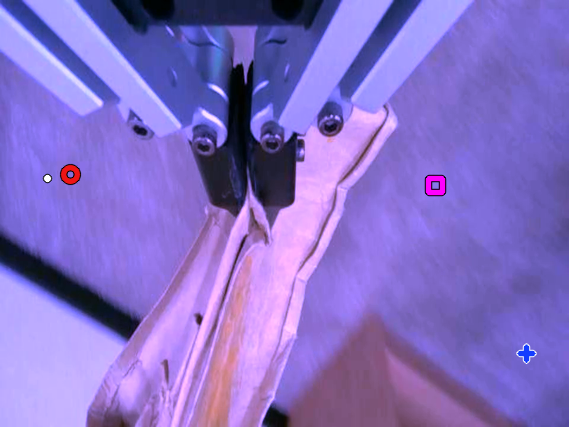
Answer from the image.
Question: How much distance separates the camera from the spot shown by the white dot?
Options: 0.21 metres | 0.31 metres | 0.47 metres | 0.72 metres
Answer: 0.47 metres

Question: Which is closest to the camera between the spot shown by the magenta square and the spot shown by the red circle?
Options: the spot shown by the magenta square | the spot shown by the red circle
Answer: the spot shown by the magenta square

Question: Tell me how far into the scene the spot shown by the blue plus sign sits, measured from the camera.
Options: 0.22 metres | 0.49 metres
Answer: 0.49 metres

